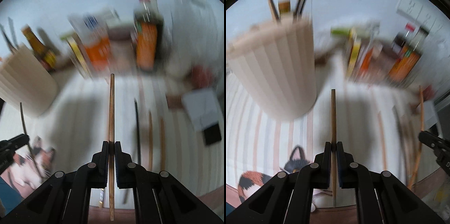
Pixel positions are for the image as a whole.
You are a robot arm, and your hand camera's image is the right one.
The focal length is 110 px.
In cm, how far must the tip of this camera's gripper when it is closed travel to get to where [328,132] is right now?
13.5

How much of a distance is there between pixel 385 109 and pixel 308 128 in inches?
9.66

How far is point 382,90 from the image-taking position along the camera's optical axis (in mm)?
355

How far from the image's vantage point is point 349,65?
0.272 metres

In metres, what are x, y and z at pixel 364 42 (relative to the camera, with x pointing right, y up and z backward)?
(0.068, 0.175, -0.215)

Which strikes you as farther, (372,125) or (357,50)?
(372,125)

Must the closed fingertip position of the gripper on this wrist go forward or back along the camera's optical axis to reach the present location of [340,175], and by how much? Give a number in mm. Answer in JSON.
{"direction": "back", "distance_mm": 61}

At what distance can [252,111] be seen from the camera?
0.243m

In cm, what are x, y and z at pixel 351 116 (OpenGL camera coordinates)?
(3.8, -1.2, -29.2)

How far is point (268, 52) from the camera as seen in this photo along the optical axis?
8.9 centimetres

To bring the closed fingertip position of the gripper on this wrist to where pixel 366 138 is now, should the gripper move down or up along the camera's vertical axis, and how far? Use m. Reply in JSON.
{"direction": "down", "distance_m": 0.030}

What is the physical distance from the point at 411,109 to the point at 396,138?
0.532 ft

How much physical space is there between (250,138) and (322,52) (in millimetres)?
361

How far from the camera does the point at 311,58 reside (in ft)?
0.553

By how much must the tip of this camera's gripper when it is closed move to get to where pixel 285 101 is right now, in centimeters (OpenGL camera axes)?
(-9.1, 6.2, -5.2)

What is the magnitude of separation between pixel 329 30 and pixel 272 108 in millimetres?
293

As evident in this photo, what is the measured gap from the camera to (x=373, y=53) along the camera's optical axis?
0.253 m

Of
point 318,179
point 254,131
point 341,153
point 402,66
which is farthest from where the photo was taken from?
point 402,66

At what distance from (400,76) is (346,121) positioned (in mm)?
240

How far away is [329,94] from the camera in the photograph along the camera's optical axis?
30.8 centimetres

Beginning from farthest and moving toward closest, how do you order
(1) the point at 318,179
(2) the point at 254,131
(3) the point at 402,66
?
(3) the point at 402,66 → (2) the point at 254,131 → (1) the point at 318,179

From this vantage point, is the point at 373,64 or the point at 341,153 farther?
the point at 373,64

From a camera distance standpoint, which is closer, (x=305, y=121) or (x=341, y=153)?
(x=341, y=153)

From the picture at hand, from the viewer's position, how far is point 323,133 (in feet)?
0.846

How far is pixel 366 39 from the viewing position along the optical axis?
0.693ft

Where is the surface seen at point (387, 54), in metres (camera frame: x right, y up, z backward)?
(0.150, 0.171, -0.255)

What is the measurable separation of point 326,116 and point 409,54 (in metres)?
0.308
